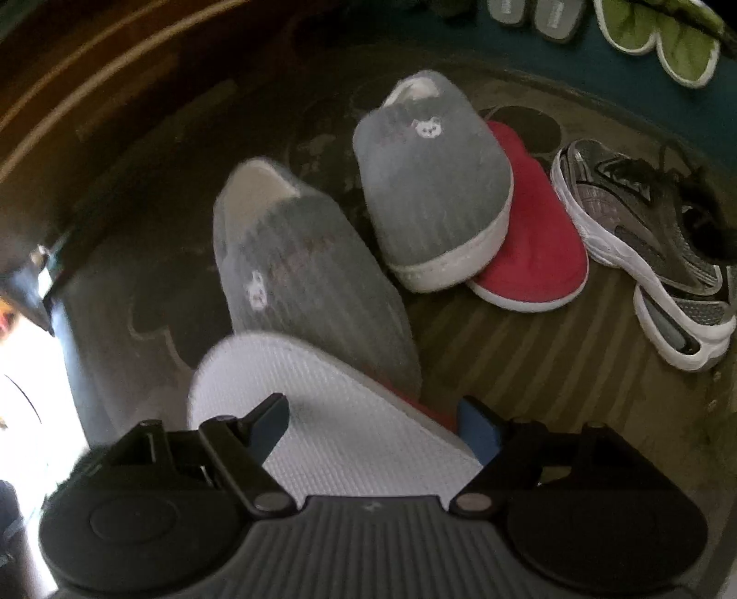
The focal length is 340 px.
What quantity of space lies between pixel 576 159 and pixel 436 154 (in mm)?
157

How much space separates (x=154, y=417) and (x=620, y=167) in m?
0.454

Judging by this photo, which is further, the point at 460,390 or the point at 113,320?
the point at 113,320

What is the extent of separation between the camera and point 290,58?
18.46 inches

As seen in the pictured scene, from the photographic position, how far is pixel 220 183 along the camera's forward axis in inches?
15.80

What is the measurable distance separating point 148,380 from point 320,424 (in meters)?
0.217

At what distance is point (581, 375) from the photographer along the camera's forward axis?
0.204m

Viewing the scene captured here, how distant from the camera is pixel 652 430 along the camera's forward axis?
0.562ft

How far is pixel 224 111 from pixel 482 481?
718 millimetres

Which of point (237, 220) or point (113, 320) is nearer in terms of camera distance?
point (237, 220)

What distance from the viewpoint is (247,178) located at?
265 mm

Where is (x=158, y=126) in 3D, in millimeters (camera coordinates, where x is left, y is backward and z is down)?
(378, -453, -343)

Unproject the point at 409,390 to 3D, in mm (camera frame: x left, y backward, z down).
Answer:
(-21, -186, 39)

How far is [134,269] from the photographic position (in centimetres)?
35.7

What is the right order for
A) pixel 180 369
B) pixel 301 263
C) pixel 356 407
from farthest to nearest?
pixel 180 369, pixel 301 263, pixel 356 407

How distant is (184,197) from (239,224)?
0.250 meters

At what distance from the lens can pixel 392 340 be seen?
0.186m

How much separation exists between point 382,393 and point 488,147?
0.609ft

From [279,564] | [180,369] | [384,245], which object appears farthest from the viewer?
[180,369]

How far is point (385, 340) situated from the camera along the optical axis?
18.4cm

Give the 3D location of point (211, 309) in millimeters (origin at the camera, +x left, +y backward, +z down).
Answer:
(148, -294, -9)

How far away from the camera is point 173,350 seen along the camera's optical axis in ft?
0.920

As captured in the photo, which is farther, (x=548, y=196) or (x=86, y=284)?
(x=86, y=284)
